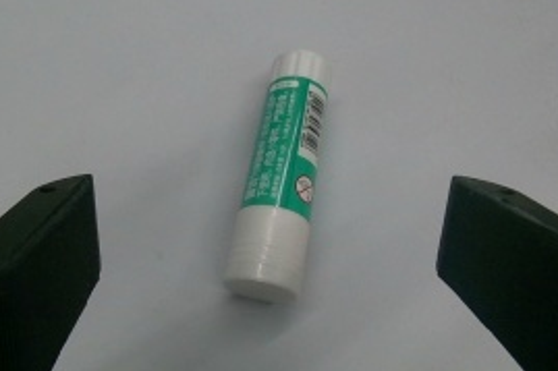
How wide should I open the fingers to get around the glue stick? (Unit: cm) A rough figure will do. Say it as you would aloud. Answer: Two centimetres
